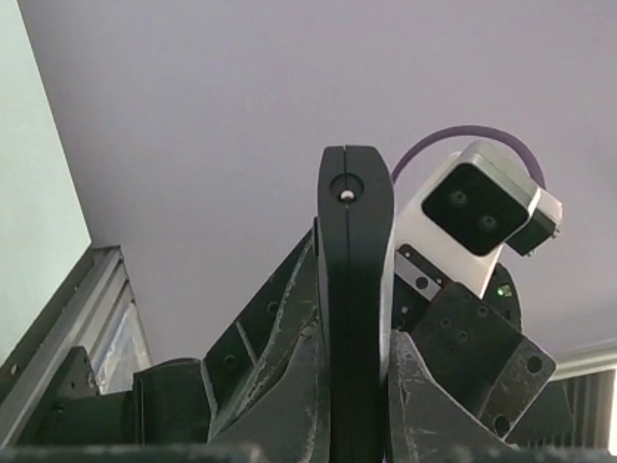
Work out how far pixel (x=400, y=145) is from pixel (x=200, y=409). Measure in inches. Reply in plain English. Best guess: 17.1 in.
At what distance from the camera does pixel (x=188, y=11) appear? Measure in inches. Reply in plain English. About 26.1 in from the camera.
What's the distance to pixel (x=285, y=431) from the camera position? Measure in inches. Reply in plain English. Close to 3.3 in.
